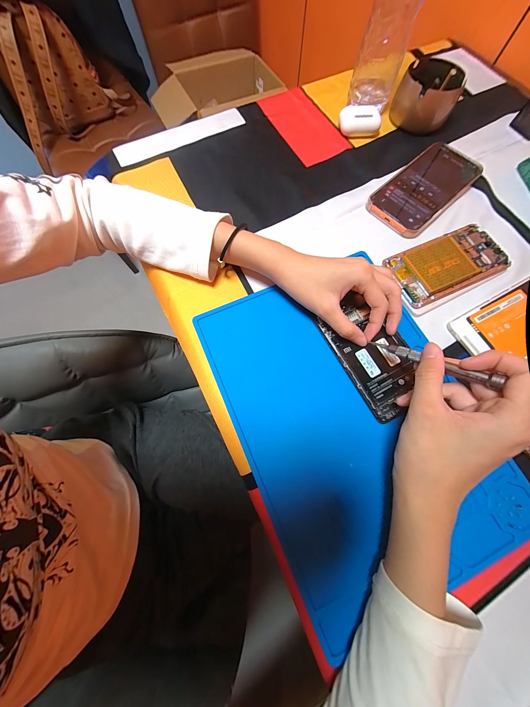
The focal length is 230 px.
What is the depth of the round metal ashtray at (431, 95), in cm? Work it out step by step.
Edges: (444, 60), (408, 132)
Physical span across the view ≈ 12.2 cm
Span in pixels = √((444 − 408)² + (132 − 60)²) = 80 px
Depth = focal length × physical span ÷ span in pixels = 230 × 12.2 ÷ 80 = 35.1 cm
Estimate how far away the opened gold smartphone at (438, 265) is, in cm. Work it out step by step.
Edges: (402, 299), (500, 246)
Physical span across the view ≈ 13.3 cm
Span in pixels = √((500 − 402)² + (299 − 246)²) = 111 px
Depth = focal length × physical span ÷ span in pixels = 230 × 13.3 ÷ 111 = 27.6 cm
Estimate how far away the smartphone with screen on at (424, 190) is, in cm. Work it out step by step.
Edges: (385, 224), (462, 154)
Physical span across the view ≈ 14.3 cm
Span in pixels = √((462 − 385)² + (224 − 154)²) = 104 px
Depth = focal length × physical span ÷ span in pixels = 230 × 14.3 ÷ 104 = 31.6 cm
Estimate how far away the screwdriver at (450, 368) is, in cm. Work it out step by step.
Edges: (371, 343), (506, 383)
Physical span across the view ≈ 12.2 cm
Span in pixels = √((506 − 371)² + (383 − 343)²) = 141 px
Depth = focal length × physical span ÷ span in pixels = 230 × 12.2 ÷ 141 = 19.9 cm
